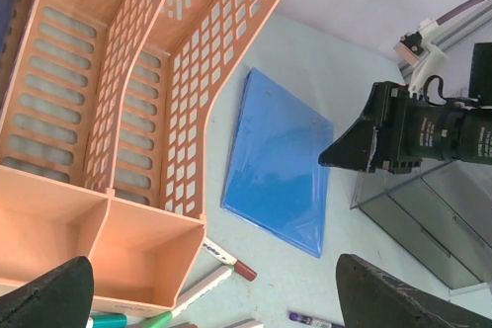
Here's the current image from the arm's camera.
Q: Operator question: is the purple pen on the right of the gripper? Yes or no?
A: yes
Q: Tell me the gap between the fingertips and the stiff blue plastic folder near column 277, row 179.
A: 41.5 cm
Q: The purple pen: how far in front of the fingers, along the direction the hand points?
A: 13.2 cm
